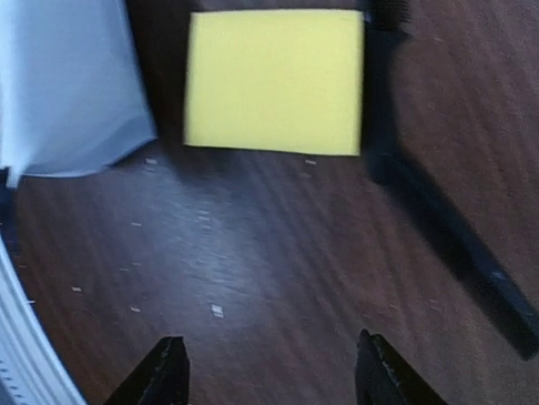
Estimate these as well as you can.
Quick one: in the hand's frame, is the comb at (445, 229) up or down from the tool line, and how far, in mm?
Shift 27 mm down.

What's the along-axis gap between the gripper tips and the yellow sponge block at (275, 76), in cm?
Close to 11.4 cm.

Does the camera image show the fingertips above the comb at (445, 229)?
No.

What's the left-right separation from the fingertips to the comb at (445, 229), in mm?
Something like 97 mm to the right.

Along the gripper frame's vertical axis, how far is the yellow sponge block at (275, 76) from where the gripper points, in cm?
Move the gripper 5.0 cm up.

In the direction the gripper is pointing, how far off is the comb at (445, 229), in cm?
Still 9.4 cm.

